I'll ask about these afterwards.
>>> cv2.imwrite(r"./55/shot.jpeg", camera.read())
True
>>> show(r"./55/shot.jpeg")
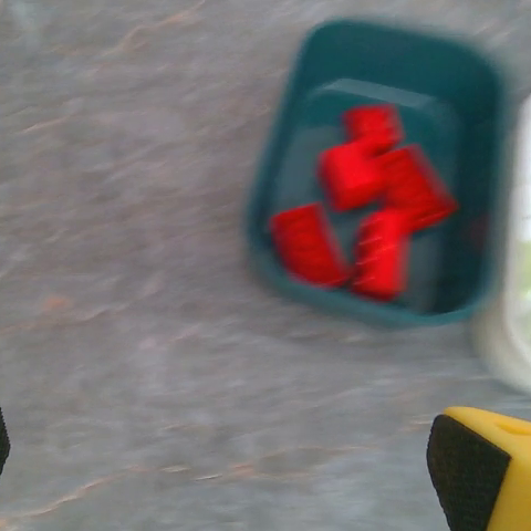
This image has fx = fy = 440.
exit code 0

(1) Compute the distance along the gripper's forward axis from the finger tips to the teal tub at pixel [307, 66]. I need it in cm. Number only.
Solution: 33.2
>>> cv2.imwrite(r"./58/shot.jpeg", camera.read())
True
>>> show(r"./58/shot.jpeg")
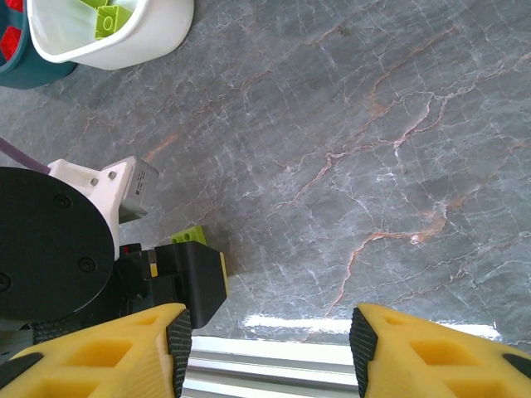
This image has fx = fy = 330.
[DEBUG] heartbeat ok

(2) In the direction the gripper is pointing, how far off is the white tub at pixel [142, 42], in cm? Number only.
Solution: 23.5
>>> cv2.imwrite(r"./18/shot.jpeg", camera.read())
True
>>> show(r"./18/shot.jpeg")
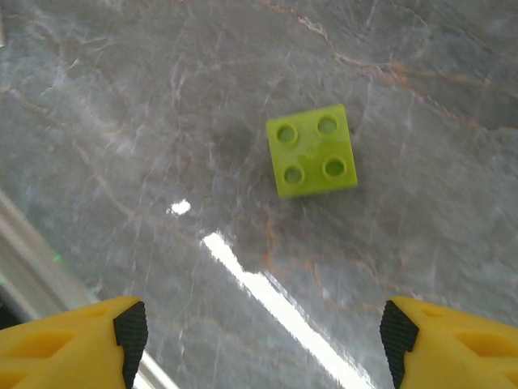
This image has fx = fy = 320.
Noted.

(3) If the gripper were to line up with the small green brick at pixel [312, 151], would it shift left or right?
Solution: right
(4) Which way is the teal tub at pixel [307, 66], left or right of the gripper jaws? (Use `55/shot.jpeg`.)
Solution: right
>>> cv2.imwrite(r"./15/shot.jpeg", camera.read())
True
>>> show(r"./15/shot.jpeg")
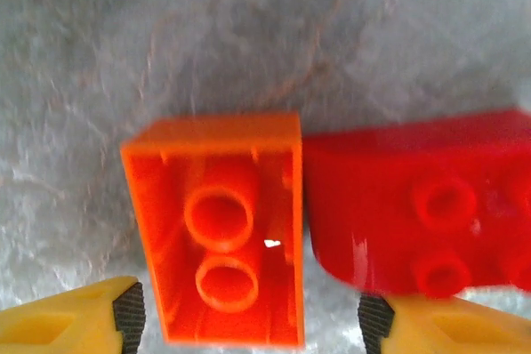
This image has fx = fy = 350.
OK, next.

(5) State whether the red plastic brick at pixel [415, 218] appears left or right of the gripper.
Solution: right
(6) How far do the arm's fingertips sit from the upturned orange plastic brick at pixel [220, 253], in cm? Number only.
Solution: 3.0
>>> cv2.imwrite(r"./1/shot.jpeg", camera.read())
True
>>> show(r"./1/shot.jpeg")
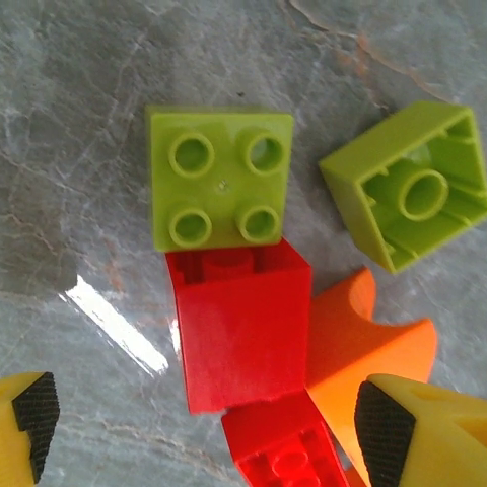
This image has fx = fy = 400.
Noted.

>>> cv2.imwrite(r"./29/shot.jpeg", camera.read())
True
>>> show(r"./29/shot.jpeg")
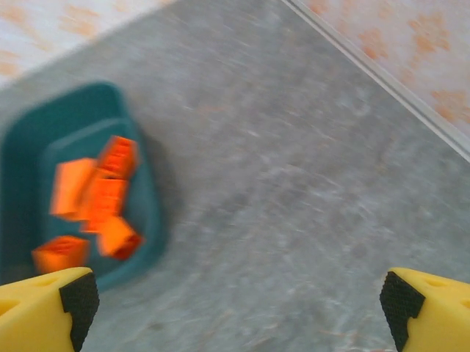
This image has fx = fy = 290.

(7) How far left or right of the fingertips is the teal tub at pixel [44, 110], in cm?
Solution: 23.8 left
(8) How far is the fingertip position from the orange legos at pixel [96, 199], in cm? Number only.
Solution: 28.1
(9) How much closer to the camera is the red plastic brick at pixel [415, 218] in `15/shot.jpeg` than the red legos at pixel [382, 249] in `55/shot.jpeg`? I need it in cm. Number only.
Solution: 24.2
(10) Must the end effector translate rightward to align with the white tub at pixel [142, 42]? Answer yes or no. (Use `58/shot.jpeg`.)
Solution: No.
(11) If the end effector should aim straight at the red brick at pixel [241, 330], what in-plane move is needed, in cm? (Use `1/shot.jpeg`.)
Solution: 0.8 right, 1.4 up
